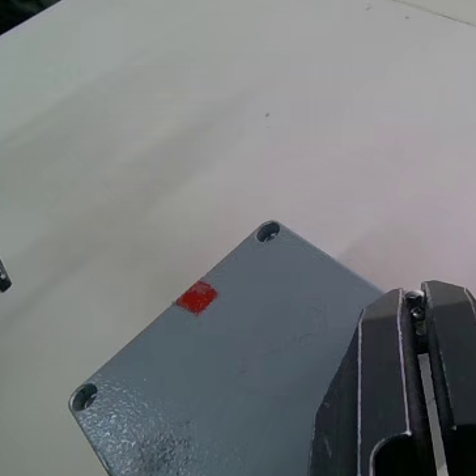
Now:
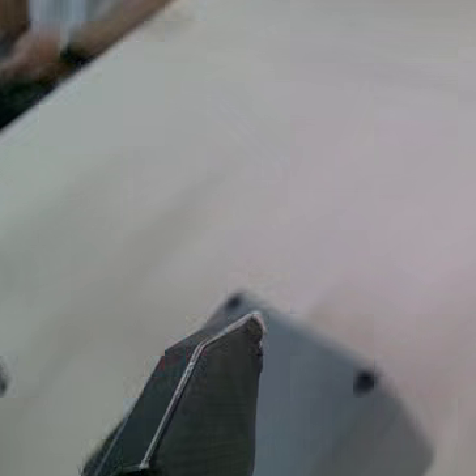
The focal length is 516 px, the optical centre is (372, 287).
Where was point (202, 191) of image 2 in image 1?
[219, 150]
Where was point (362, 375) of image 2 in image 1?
moved
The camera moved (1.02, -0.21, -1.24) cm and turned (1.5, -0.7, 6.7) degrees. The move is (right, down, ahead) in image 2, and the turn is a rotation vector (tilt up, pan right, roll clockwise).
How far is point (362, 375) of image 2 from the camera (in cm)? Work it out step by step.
In image 1: it moved, so can't triangulate
Depth ≈ 13.3 cm
